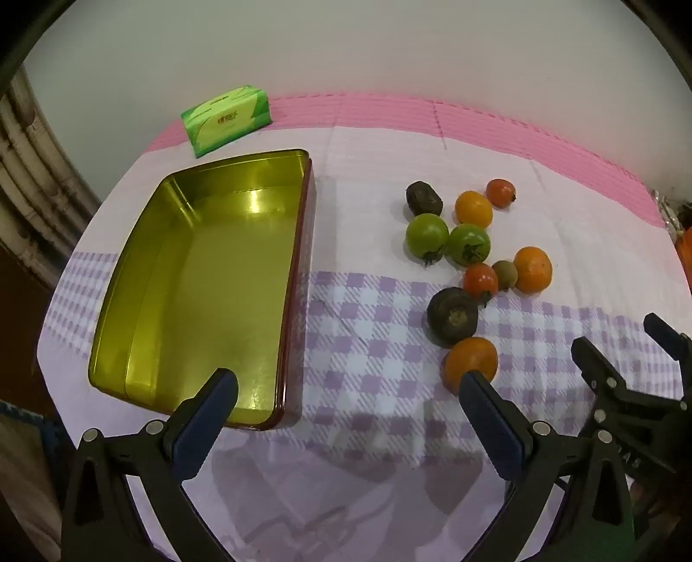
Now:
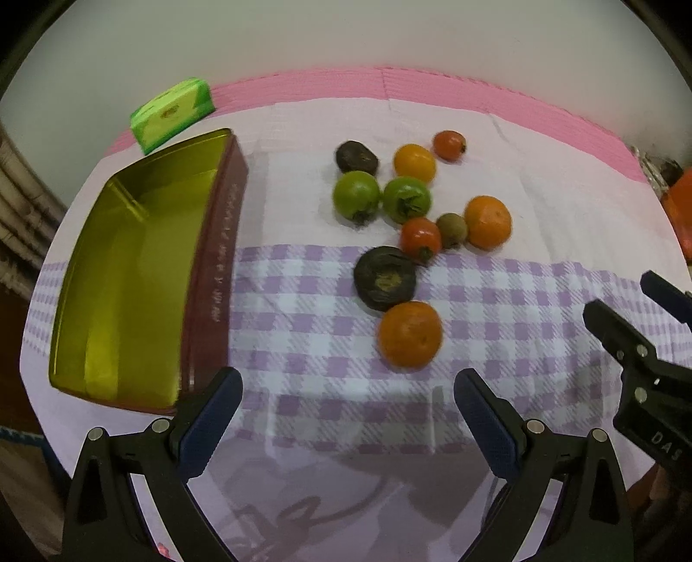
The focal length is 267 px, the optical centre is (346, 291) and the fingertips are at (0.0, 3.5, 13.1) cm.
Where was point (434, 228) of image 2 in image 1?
[493, 274]
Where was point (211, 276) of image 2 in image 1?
[298, 296]
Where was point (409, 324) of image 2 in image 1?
[476, 357]
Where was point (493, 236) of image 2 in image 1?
[537, 283]
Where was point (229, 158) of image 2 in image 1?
[308, 180]
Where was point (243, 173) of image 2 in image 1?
[314, 196]
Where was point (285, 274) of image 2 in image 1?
[362, 302]
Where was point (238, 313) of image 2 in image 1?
[313, 333]
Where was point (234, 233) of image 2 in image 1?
[309, 256]
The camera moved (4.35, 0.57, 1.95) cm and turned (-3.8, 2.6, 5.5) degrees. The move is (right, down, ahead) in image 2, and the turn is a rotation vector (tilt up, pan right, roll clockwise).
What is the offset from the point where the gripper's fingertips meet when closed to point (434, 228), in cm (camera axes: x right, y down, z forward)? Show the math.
In image 1: (493, 274)
Lens distortion: too large to triangulate
Estimated depth ≈ 16.0 cm
Right of the camera ≈ 5.6 cm
Down from the camera ≈ -4.0 cm
Offset = (right, down, depth) − fingertips = (5.6, -4.0, 16.0) − (0.0, 3.5, 13.1) = (5.6, -7.5, 2.9) cm
Between the fingers? no
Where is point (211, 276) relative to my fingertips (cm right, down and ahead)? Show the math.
In image 1: (298, 296)
Lens distortion: too large to triangulate
Estimated depth ≈ 14.6 cm
Right of the camera ≈ -8.1 cm
Down from the camera ≈ -0.9 cm
Offset = (right, down, depth) − fingertips = (-8.1, -0.9, 14.6) − (0.0, 3.5, 13.1) = (-8.1, -4.4, 1.5) cm
Between the fingers? no
